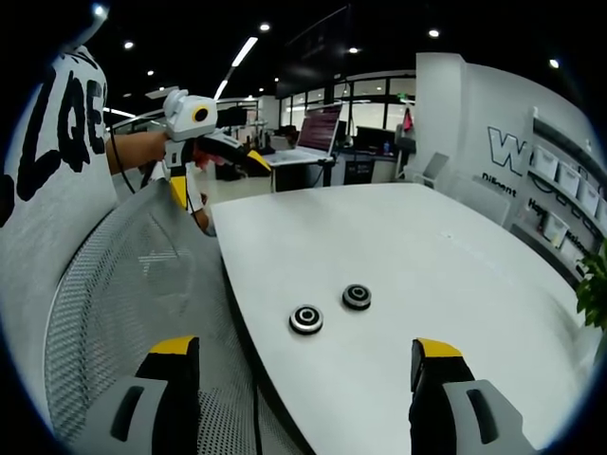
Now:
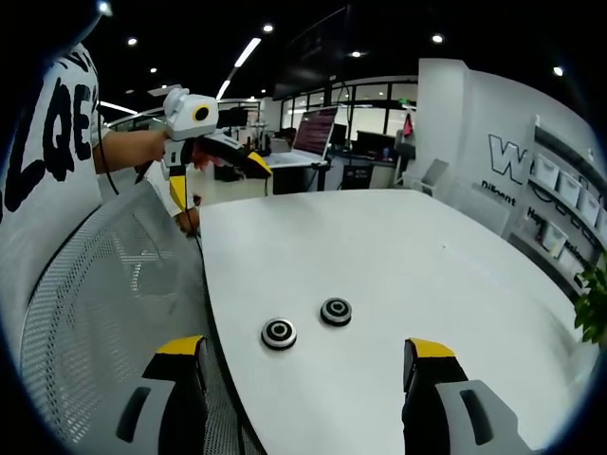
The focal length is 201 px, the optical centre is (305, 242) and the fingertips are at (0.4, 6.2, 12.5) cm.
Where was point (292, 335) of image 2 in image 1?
[319, 320]
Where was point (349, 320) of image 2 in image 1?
[369, 305]
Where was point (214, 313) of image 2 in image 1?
[238, 304]
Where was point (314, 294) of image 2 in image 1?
[334, 281]
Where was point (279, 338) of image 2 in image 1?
[307, 323]
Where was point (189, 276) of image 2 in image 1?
[205, 272]
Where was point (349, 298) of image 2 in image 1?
[367, 284]
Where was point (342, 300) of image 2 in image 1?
[362, 286]
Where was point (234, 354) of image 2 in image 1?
[264, 342]
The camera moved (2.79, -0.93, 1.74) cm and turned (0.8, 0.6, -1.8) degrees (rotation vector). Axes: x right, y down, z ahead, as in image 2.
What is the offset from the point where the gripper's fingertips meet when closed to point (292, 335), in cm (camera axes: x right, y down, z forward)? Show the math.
Match in image 1: (319, 320)
Lens distortion: too large to triangulate
Depth ≈ 22.4 cm
Right of the camera ≈ -1.6 cm
Down from the camera ≈ 11.2 cm
From the fingertips = (right, down, depth) - fingertips = (-1.6, 11.2, 22.4) - (0.4, 6.2, 12.5) = (-2.0, 5.0, 9.9) cm
Between the fingers? no
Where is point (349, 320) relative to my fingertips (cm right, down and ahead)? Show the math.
Match in image 1: (369, 305)
Lens distortion: too large to triangulate
Depth ≈ 26.0 cm
Right of the camera ≈ 6.1 cm
Down from the camera ≈ 10.8 cm
From the fingertips = (right, down, depth) - fingertips = (6.1, 10.8, 26.0) - (0.4, 6.2, 12.5) = (5.7, 4.6, 13.5) cm
Between the fingers? no
